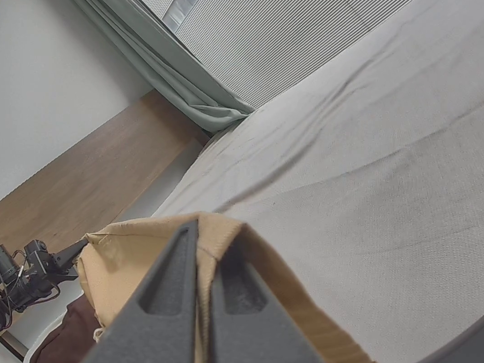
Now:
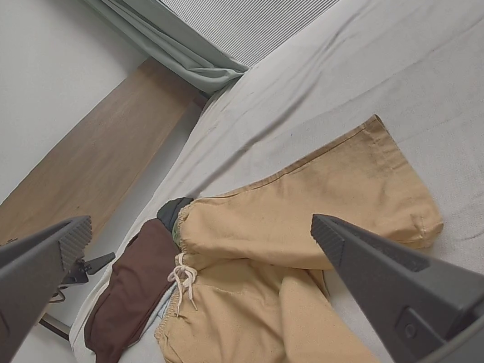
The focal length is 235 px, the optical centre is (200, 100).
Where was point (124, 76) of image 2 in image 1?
[125, 106]
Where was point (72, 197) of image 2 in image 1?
[51, 223]
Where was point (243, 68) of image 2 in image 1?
[249, 110]
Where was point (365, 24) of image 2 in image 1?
[379, 74]
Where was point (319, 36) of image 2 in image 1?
[327, 83]
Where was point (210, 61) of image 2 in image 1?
[214, 100]
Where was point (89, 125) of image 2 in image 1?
[80, 151]
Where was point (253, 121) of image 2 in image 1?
[242, 175]
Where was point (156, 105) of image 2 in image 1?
[154, 140]
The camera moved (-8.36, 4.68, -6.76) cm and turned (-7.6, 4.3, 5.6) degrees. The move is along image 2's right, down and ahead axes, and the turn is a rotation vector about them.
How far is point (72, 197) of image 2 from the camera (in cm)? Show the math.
In image 1: (51, 223)
Lens distortion: too large to triangulate
Depth: about 88.2 cm
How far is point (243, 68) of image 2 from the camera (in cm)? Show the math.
In image 1: (249, 110)
Lens distortion: small
With the camera's turn undone = (249, 110) rotated by (7.6, -4.3, -5.6) degrees = (230, 75)
Disparity in x = 230 - 243 = -13 px
Pixels from centre = 230 - 200 = 30 px
Depth = (focal length * move right - pixels from centre * move ahead) / disparity = (235 * (-8.36) - 30 * (-6.76)) / (-13) = (-1964.6 - (-202.8)) / (-13) = -1761.8 / (-13) = 135.5 cm
